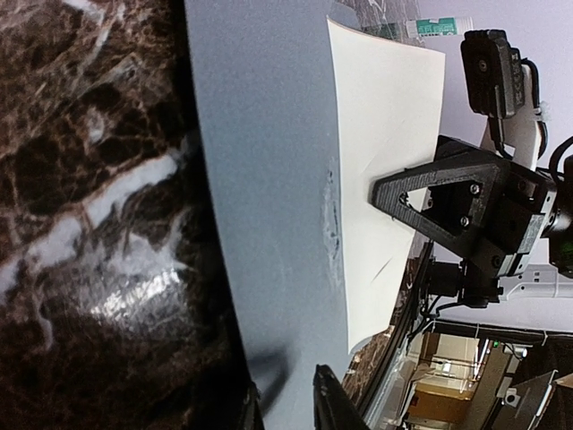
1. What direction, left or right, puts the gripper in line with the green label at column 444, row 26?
Right
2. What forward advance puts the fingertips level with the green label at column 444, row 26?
Roughly 12.0 inches
